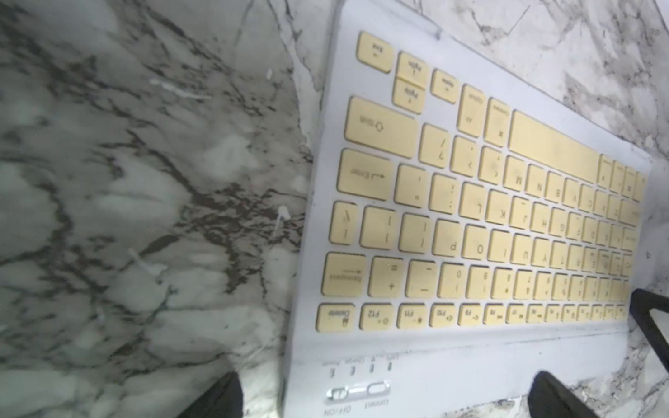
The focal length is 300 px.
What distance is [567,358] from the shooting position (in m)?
0.162

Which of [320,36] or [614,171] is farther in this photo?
[614,171]

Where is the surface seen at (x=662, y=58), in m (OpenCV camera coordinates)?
(0.247, -0.107, 0.195)

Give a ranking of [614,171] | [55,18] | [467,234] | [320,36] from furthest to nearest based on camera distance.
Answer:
[614,171] → [467,234] → [320,36] → [55,18]

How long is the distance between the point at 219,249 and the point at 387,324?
0.212ft

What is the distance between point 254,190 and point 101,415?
2.62 inches

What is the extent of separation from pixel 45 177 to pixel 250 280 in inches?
2.05

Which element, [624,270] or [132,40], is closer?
[132,40]

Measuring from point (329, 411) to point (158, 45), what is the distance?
0.118 metres

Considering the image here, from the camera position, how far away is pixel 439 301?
12.2 centimetres

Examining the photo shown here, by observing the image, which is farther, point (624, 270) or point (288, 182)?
point (624, 270)

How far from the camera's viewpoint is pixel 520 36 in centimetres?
13.9

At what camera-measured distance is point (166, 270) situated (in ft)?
0.298

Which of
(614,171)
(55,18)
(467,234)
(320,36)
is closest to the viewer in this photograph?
(55,18)

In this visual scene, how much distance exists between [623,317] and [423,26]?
0.233 meters

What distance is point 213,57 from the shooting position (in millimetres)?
92

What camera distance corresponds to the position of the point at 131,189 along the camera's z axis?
0.087 meters

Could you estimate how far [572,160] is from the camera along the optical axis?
0.152 m

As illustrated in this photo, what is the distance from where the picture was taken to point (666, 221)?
8.41 inches

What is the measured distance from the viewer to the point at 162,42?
0.088m

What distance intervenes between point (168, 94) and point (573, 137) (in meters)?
0.188

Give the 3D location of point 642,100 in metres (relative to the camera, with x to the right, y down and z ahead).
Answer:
(0.221, -0.073, 0.188)

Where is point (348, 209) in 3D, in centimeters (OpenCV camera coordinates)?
(0.6, 0.0, 10.7)
